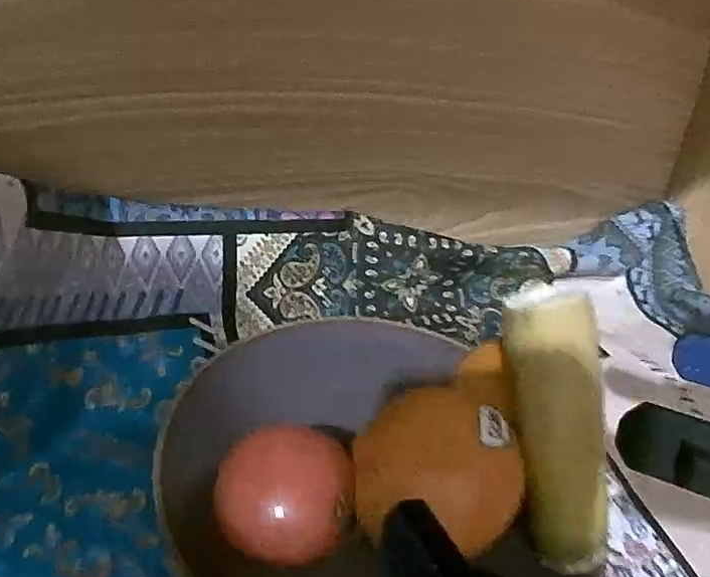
Q: Camera distance of the point at [441, 454] (m)? Tell me briefly.
A: The point at [441, 454] sits about 0.205m away.
Q: Tell me which of the point at [154, 255] and the point at [342, 503] is more distant from the lens. Tell me briefly.
A: I think the point at [154, 255].
Q: depth of the point at [637, 319]
Answer in m. Tell me briefly.
A: Maybe 0.450m.
Q: What depth would a depth sensor at the camera report for the point at [483, 298] (m)? Tell me briefly.
A: Roughly 0.404m.
Q: The point at [35, 411] vs the point at [607, 55]: is the first one nearer the camera? Yes or no?
A: Yes.
Q: Say how far the point at [154, 255] is from the point at [342, 503]. Answer in m. Tell me briefly.
A: 0.155m
